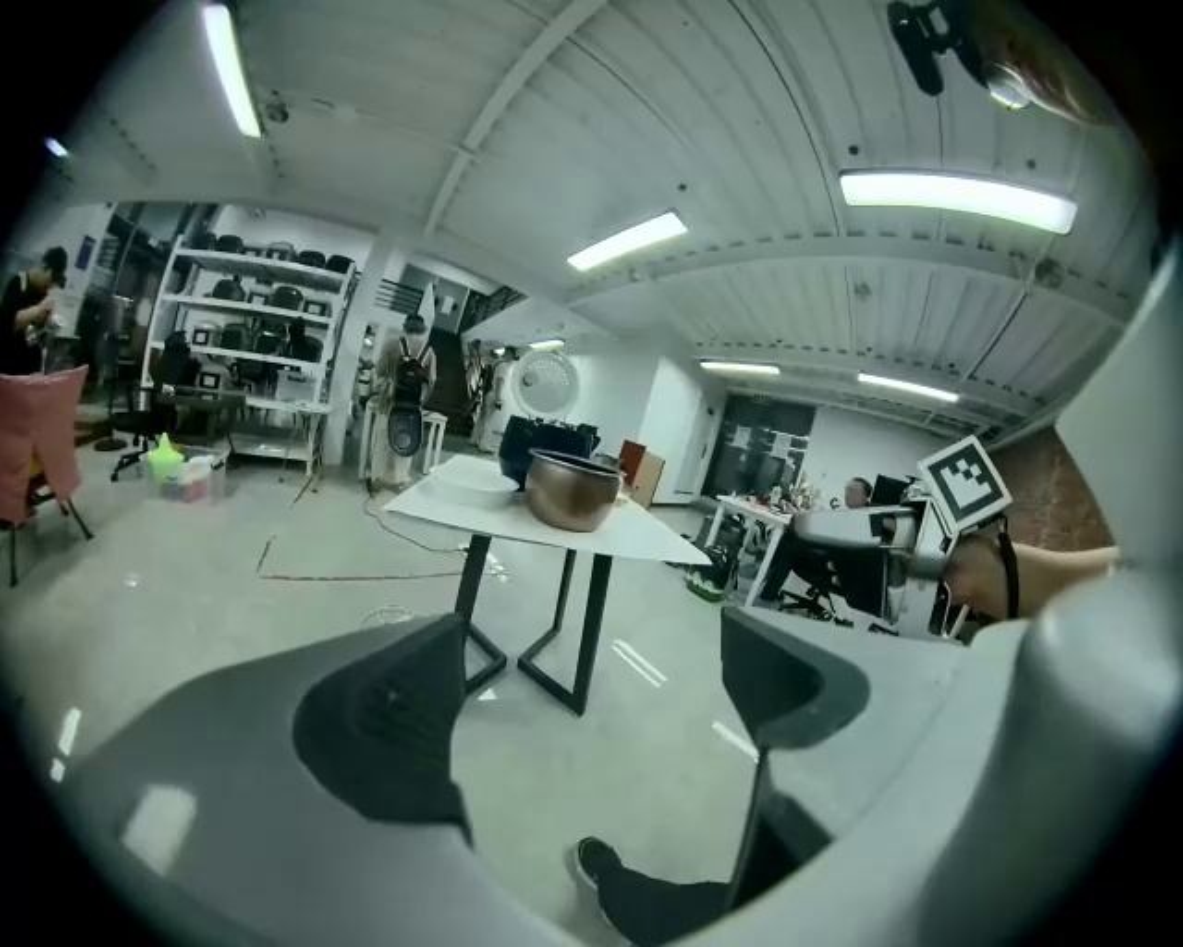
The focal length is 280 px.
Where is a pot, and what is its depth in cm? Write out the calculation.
Pixel: (573, 491)
Edges: (526, 484), (613, 501)
Size in the image = √((613 - 526)² + (501 - 484)²) = 89 px
Real size ≈ 18.8 cm
Depth = focal length × real size / size in the image = 280 × 18.8 / 89 = 59.1 cm
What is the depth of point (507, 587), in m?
1.51
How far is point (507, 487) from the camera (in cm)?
66.2
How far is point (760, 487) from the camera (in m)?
2.57
